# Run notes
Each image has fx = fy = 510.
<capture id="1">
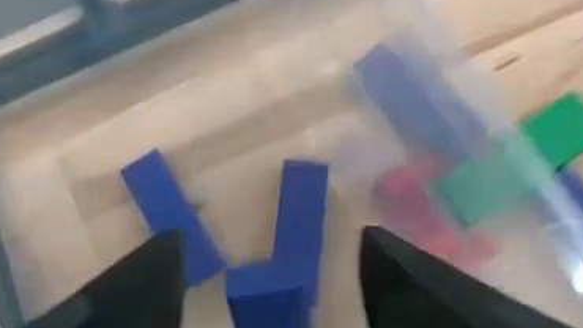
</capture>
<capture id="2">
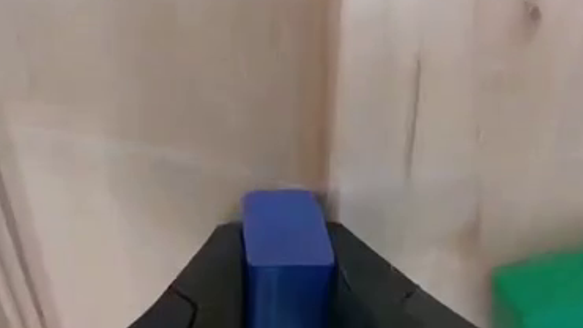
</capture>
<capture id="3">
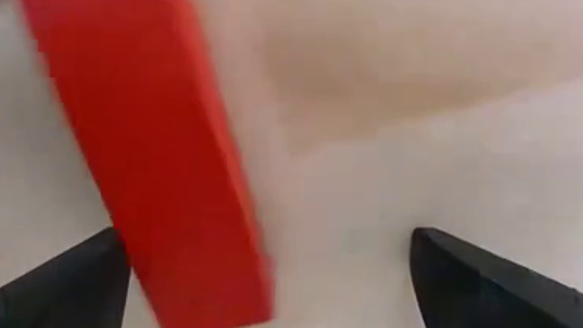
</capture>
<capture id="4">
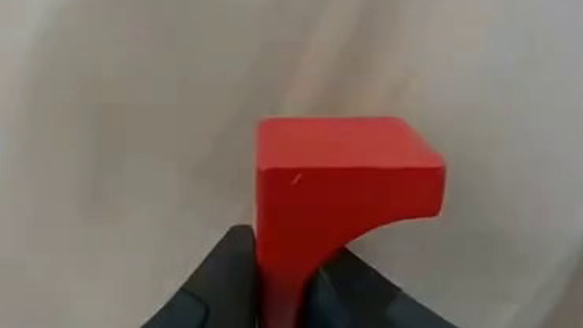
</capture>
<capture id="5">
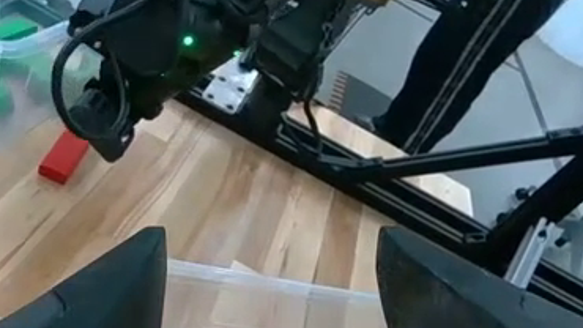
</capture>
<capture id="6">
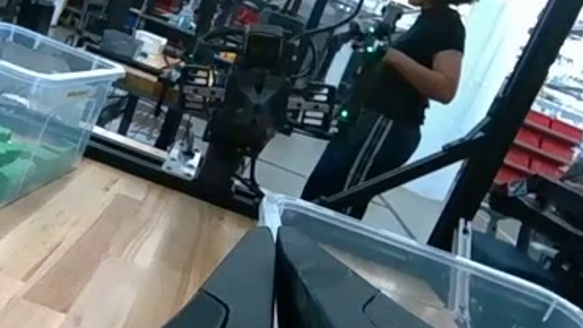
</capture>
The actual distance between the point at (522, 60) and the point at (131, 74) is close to 131.2 cm.
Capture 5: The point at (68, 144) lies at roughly 51.1 cm from the camera.
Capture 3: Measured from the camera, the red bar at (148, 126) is 8.9 cm away.
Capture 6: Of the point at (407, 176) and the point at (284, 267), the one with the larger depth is the point at (407, 176).
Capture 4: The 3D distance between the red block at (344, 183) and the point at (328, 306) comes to 1.9 cm.
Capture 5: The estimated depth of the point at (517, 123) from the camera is 375.0 cm.
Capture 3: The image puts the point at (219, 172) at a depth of 9.4 cm.
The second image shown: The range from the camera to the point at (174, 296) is 7.1 cm.
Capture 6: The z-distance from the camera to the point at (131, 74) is 171.9 cm.
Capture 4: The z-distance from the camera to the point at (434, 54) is 11.4 cm.
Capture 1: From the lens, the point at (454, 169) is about 28.9 cm away.
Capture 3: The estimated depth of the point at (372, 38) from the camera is 10.2 cm.
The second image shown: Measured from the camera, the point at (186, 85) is 9.0 cm away.
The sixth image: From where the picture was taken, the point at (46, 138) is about 51.7 cm away.
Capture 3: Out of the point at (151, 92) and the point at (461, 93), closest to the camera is the point at (151, 92).
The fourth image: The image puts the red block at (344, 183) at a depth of 8.2 cm.
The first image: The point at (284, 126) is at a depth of 30.3 cm.
